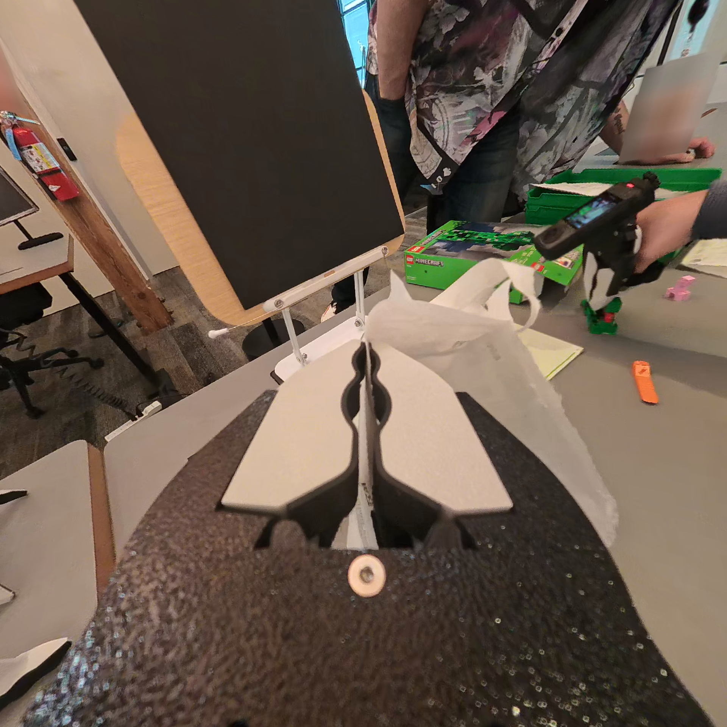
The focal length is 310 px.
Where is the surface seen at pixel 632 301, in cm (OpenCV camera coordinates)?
(47.7, -11.0, 54.1)

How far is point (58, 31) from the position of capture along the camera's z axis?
7.302ft

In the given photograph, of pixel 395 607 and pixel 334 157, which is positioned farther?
pixel 334 157

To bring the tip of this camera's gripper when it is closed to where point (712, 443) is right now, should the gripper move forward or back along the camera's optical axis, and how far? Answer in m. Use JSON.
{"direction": "forward", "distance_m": 0.190}

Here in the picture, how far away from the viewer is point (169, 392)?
5.338 ft

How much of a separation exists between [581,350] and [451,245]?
1.113ft

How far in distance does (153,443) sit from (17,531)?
158mm

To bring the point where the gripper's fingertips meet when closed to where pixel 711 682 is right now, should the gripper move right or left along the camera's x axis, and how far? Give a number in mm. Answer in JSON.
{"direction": "right", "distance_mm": 241}

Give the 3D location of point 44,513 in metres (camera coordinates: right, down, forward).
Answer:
(-0.389, 0.183, 0.372)

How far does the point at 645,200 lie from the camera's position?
35.5 cm

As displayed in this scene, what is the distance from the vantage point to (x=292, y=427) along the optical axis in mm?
83

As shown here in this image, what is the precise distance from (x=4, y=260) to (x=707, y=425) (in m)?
2.317

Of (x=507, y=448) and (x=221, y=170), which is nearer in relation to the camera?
(x=507, y=448)

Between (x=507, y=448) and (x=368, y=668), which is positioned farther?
(x=507, y=448)

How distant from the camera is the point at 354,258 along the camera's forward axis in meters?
0.454

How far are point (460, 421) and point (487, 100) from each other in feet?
2.972

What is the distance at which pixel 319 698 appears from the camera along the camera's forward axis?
38mm

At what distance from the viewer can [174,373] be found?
1.786 meters

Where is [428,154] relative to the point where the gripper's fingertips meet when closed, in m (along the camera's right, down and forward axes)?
(0.172, -0.543, 0.662)

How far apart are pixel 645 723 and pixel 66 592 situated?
17.91 inches

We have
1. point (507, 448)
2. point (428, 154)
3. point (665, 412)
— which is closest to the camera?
point (507, 448)

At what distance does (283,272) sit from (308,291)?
41 mm

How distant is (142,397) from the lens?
5.443ft

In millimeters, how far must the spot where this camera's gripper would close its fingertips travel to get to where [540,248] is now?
374

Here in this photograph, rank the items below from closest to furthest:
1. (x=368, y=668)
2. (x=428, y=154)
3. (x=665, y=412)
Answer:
(x=368, y=668)
(x=665, y=412)
(x=428, y=154)

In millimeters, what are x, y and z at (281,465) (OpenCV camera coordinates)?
(-19, 24, 72)

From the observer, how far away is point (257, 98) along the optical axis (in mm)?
353
